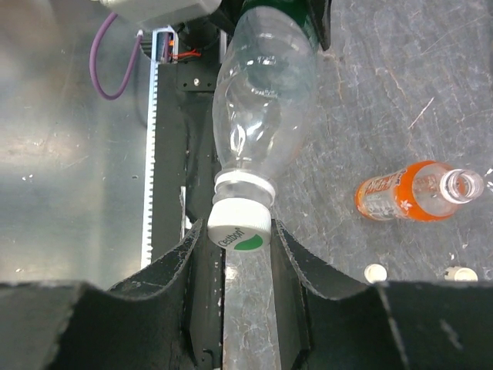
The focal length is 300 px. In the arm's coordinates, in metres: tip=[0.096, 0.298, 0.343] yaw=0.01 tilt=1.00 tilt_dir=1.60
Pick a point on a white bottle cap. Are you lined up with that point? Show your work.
White bottle cap: pixel (239, 225)
Going straight down, the gripper lands at: (241, 227)
Error right in the image ≈ 0.000 m
Error up in the image ≈ 0.001 m
Image right, in the arm's axes = (cos(yaw), sin(yaw)) = (cos(0.01), sin(0.01)) = (1.000, 0.010)
Image up, in the arm's axes = (-sin(yaw), cos(yaw)) = (-0.010, 1.000)
Move = error right × image right + error up × image up = 0.000 × (1.000, 0.010) + 0.001 × (-0.010, 1.000) = (0.000, 0.001) m
Goal = tip + move = (0.096, 0.298) + (0.000, 0.001) = (0.096, 0.299) m
Length of the move = √(0.000² + 0.001²) = 0.001 m
Lined up (within 0.02 m)? 0.001 < 0.02, so yes
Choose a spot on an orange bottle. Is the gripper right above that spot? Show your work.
Orange bottle: pixel (427, 192)
Going straight down, the gripper lands at: (241, 227)
Error right in the image ≈ 0.172 m
Error up in the image ≈ 0.032 m
Image right, in the arm's axes = (cos(yaw), sin(yaw)) = (cos(0.01), sin(0.01)) = (1.000, 0.010)
Image up, in the arm's axes = (-sin(yaw), cos(yaw)) = (-0.010, 1.000)
Move = error right × image right + error up × image up = 0.172 × (1.000, 0.010) + 0.032 × (-0.010, 1.000) = (0.172, 0.034) m
Goal = tip + move = (0.096, 0.298) + (0.172, 0.034) = (0.268, 0.332) m
Length of the move = √(0.172² + 0.034²) = 0.175 m
Lined up (within 0.02 m)? 0.175 ≥ 0.02, so no
